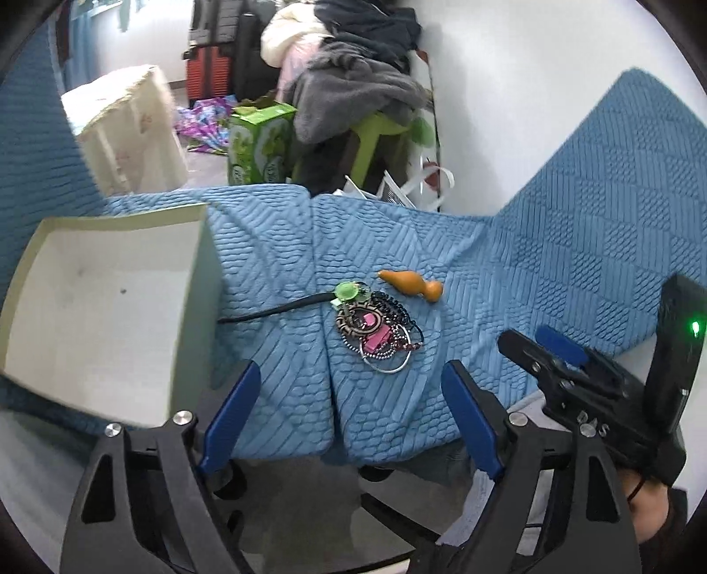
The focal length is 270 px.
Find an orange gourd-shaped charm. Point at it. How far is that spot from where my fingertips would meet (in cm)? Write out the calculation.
Where the fingertips would meet: pixel (349, 361), depth ~ 13.1 cm
Orange gourd-shaped charm: pixel (411, 284), depth ~ 32.7 cm
Ahead = object depth - fingertip depth = 32.7 - 13.1 = 19.6 cm
Right of the fingertips ~ 7.5 cm
Down from the fingertips ~ -4.3 cm
Straight-line distance = sqrt(ahead**2 + right**2 + down**2) = sqrt(19.6**2 + 7.5**2 + (-4.3)**2) = 21.4 cm
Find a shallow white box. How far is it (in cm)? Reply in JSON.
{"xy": [138, 276], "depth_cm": 25.4}
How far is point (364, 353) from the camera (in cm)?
28.2
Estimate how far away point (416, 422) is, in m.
0.261
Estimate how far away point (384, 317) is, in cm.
29.8
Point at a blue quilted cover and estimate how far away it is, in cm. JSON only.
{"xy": [580, 254], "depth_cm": 31.5}
